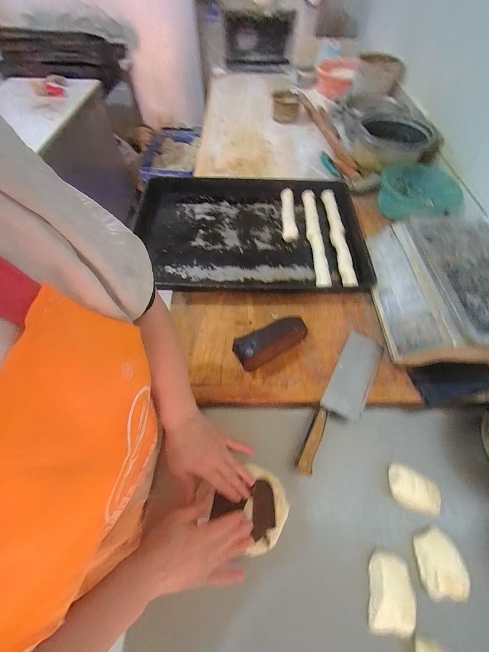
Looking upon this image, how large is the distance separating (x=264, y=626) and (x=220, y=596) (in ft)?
0.25

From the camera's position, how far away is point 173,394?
1.266 ft

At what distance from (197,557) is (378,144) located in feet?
4.53

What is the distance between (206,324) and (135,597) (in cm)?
43.0

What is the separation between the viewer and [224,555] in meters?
0.36

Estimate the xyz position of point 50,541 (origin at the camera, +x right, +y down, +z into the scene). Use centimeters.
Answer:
(-13.7, 15.2, 17.4)

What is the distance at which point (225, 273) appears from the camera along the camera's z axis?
0.65 metres

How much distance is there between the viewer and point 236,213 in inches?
30.75

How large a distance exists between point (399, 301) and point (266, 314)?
0.954 feet

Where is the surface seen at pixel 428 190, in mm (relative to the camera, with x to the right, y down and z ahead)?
(620, -458, 834)

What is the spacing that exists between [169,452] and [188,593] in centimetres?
23.3

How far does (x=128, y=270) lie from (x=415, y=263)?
58.7cm

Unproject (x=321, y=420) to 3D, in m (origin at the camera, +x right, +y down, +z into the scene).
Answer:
(0.142, 0.175, 0.459)

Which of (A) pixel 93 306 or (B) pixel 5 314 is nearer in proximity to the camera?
(B) pixel 5 314

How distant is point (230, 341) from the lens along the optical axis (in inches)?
21.45

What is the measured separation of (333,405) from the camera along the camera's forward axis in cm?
48.2

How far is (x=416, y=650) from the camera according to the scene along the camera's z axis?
347 mm

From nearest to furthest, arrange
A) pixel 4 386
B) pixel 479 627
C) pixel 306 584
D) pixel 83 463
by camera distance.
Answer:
pixel 4 386 < pixel 83 463 < pixel 306 584 < pixel 479 627

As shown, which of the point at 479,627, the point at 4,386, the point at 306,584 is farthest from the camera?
the point at 479,627

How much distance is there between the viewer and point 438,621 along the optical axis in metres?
0.52

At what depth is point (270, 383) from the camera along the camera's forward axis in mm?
499

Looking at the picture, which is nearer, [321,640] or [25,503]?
[25,503]

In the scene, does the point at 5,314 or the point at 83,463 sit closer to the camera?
the point at 5,314
